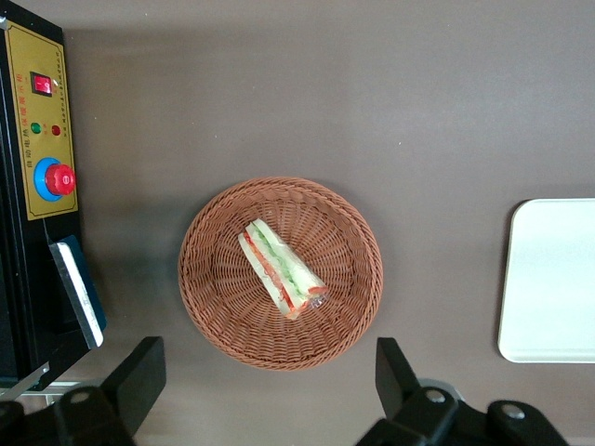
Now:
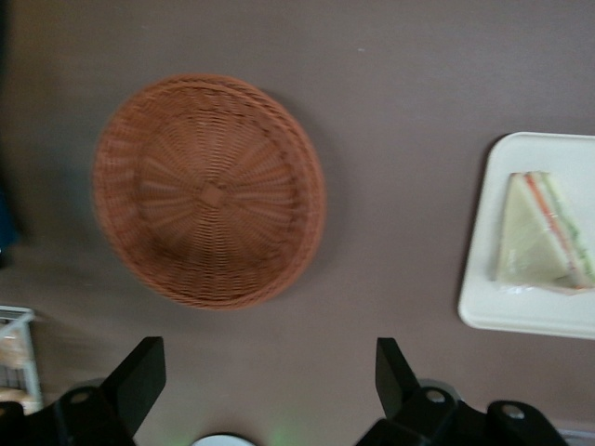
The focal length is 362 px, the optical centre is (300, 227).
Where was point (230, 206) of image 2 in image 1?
hidden
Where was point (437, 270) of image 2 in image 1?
[476, 316]
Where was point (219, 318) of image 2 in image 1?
[286, 375]
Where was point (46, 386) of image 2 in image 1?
out of view
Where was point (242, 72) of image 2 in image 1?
[301, 167]
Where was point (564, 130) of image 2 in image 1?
[570, 195]
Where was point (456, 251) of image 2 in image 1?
[491, 299]
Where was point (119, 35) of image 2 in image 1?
[194, 144]
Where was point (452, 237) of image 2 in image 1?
[486, 287]
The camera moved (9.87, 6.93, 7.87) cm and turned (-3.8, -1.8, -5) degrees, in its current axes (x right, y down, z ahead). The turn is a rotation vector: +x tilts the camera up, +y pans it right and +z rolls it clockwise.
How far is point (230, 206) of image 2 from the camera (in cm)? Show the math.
Match in image 1: hidden, so can't triangulate
Depth by eye ≈ 48.4 cm
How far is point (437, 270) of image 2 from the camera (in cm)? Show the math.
Match in image 1: (476, 316)
Lens distortion: small
Without the rotation = (476, 316) rotated by (3.8, 1.8, 5) degrees = (480, 308)
Disparity in x = 480 - 437 = 43 px
Pixels from centre = 480 - 300 = 180 px
Depth = (focal length × move right - pixels from centre × move ahead) / disparity = (362 × 9.87 - 180 × 7.87) / 43 = (3572.94 - 1416.6) / 43 = 2156.34 / 43 = 50.1 cm
